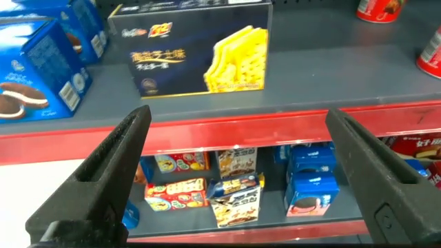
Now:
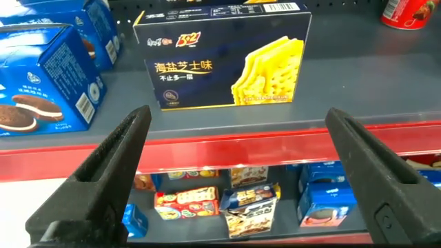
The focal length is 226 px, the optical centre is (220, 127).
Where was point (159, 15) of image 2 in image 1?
[134, 8]
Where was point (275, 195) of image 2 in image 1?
[258, 184]
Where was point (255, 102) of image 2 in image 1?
[228, 89]
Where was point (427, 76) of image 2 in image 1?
[392, 64]
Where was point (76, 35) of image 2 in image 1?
[59, 28]
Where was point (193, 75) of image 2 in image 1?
[168, 63]
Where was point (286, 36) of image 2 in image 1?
[250, 26]
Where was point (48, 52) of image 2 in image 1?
[32, 42]
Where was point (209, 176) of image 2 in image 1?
[200, 169]
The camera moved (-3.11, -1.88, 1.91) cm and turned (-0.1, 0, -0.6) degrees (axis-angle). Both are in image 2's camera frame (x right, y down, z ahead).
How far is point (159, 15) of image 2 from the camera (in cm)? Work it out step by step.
In image 1: (134, 8)
Lens distortion: small
Without the rotation = (134, 8) rotated by (0.1, 0, 0.6) degrees = (135, 7)
Disparity in x = 135 - 159 = -24 px
Pixels from centre = 135 - 220 = -85 px
Depth = (focal length × move right - pixels from centre × move ahead) / disparity = (226 × (-3.11) - (-85) × 1.91) / (-24) = (-702.86 - (-162.35)) / (-24) = -540.51 / (-24) = 22.5 cm
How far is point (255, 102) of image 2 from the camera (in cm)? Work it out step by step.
In image 1: (228, 89)
Lens distortion: small
Without the rotation = (228, 89) rotated by (0.1, 0, 0.6) degrees = (228, 89)
Disparity in x = 228 - 255 = -27 px
Pixels from centre = 228 - 220 = 8 px
Depth = (focal length × move right - pixels from centre × move ahead) / disparity = (226 × (-3.11) - 8 × 1.91) / (-27) = (-702.86 - 15.28) / (-27) = -718.14 / (-27) = 26.6 cm
